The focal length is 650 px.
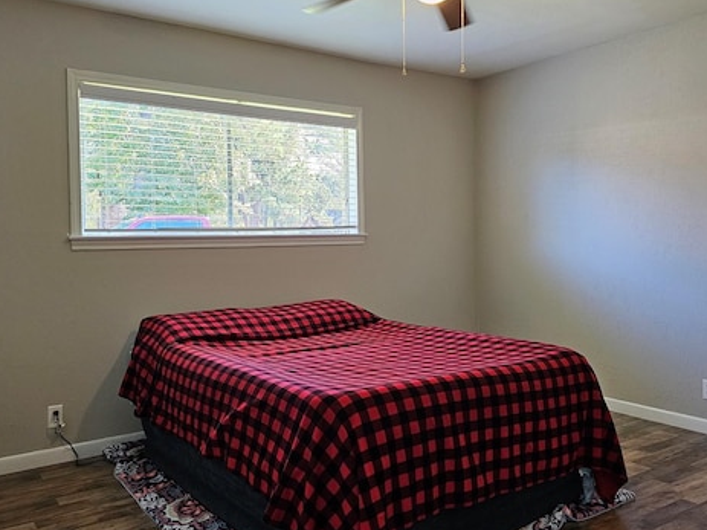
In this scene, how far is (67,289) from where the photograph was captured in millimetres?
3449

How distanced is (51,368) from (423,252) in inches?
102

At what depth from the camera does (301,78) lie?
13.8ft

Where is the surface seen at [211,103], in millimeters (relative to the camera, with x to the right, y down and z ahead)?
(-844, -965, 3869)

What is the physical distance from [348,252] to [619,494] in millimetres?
2277

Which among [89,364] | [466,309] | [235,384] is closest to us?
[235,384]

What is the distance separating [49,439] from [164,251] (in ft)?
3.69

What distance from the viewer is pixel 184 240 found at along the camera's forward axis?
377 cm

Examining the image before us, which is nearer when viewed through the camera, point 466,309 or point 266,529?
point 266,529

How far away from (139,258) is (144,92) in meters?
0.93

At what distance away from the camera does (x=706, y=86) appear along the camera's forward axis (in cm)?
359

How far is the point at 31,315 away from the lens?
3354mm

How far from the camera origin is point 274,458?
2198 mm

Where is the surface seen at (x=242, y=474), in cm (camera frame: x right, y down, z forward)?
(-40, 75, 237)

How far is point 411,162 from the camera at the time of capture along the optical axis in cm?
476

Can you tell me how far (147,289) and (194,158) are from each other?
2.66ft

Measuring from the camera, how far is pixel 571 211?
4.41 m

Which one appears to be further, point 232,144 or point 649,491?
point 232,144

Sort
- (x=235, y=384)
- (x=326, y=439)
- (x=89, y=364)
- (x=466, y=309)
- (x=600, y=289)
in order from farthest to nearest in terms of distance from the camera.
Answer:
1. (x=466, y=309)
2. (x=600, y=289)
3. (x=89, y=364)
4. (x=235, y=384)
5. (x=326, y=439)

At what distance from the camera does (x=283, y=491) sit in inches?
81.6

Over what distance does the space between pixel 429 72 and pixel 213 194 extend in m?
1.96

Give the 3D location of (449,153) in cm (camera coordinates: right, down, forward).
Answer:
(74, -86, 497)

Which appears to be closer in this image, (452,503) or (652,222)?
(452,503)
